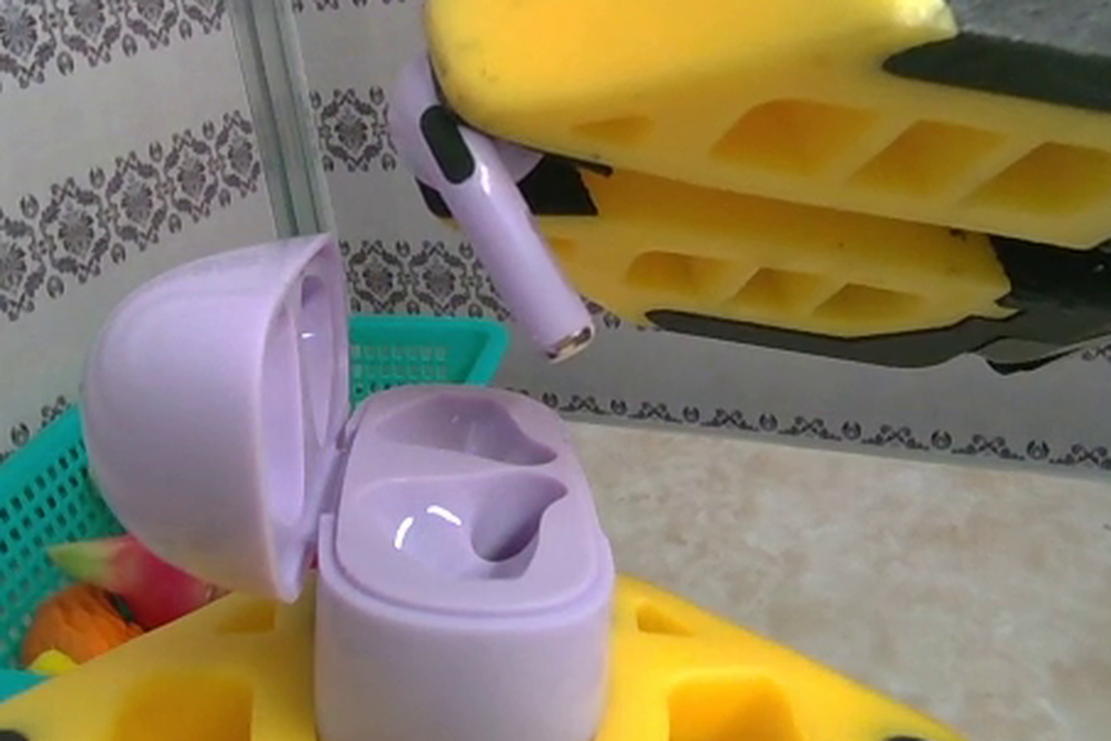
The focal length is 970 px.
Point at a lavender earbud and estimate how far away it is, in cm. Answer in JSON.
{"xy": [499, 212], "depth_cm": 8.3}
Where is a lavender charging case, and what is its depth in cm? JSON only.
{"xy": [462, 666], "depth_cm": 5.7}
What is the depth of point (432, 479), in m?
0.072
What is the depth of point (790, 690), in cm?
7.0
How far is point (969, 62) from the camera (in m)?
0.067
